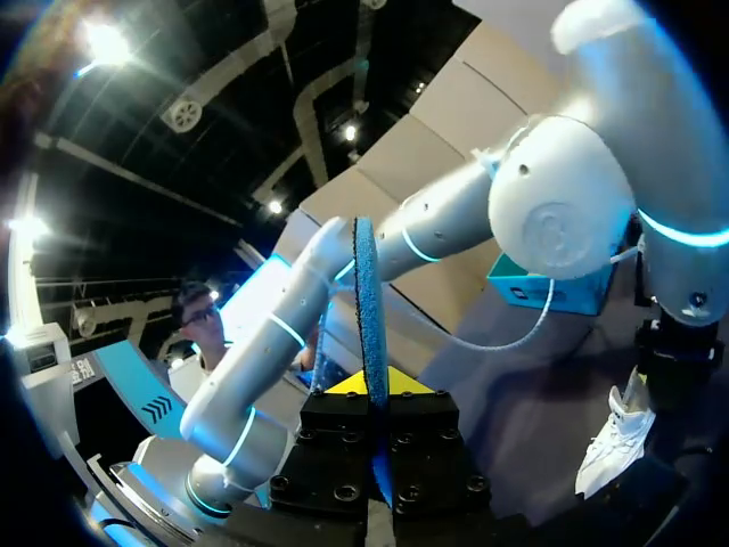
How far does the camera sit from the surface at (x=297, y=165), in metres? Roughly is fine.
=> The camera is 5.13 metres from the surface at (x=297, y=165).
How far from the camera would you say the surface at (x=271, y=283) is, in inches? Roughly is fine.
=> That's 69 inches.
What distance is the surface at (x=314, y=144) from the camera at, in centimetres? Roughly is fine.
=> Somewhere near 479 centimetres.
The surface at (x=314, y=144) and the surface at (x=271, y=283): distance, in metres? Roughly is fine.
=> About 4.46 metres.
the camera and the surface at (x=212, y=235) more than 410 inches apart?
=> No
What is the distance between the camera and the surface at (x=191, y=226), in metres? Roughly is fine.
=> 3.82 metres from the camera.
